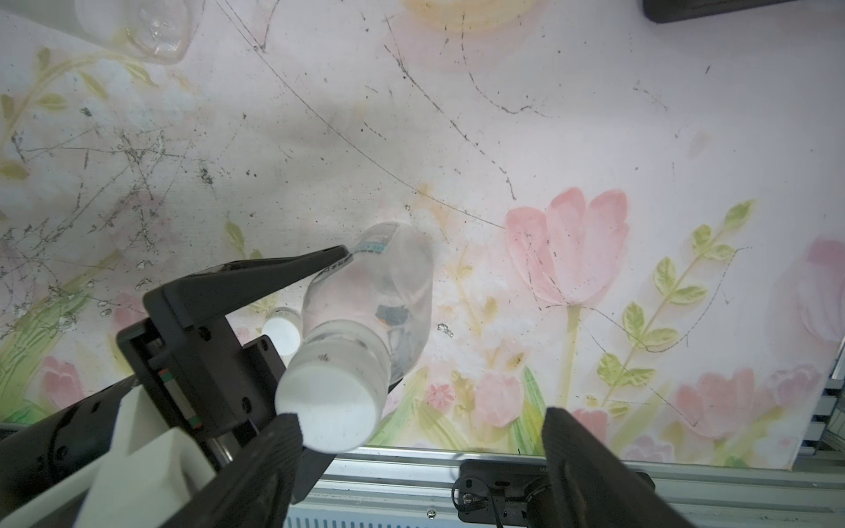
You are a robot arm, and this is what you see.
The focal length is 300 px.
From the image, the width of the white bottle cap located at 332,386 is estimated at 3.8 cm.
